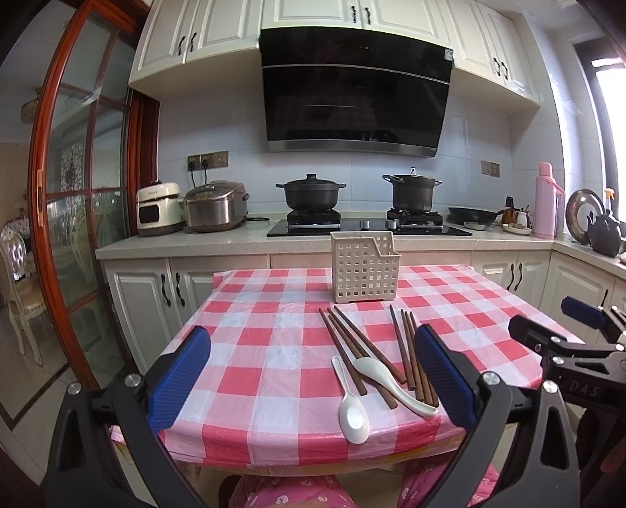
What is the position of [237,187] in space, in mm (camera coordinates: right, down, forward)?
(-329, -294, 1023)

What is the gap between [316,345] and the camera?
386 millimetres

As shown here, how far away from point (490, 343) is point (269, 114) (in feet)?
3.896

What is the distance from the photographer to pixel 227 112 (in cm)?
117.2

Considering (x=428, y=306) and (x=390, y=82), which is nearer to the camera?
(x=428, y=306)

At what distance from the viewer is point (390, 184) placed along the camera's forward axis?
130.2 cm

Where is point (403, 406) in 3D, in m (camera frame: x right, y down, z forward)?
(0.110, 0.185, 0.243)

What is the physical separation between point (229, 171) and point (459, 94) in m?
1.504

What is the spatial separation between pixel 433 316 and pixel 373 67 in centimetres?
105.0

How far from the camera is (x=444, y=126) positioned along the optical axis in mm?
1208

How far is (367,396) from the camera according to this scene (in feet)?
0.880

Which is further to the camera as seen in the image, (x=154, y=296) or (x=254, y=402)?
(x=154, y=296)

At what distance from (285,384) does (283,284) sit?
1.230 ft

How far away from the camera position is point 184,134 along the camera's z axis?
1192 millimetres

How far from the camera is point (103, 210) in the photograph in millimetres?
1088

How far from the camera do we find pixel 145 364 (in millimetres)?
910

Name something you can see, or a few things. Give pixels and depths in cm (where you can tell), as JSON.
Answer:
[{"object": "pink flask", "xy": [547, 204]}, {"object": "counter", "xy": [234, 242], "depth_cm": 76.3}, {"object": "cream perforated utensil holder", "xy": [364, 268], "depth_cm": 51.4}]

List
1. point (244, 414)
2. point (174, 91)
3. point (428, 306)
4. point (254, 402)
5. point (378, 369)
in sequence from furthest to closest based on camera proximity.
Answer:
point (174, 91) > point (428, 306) > point (378, 369) > point (254, 402) > point (244, 414)
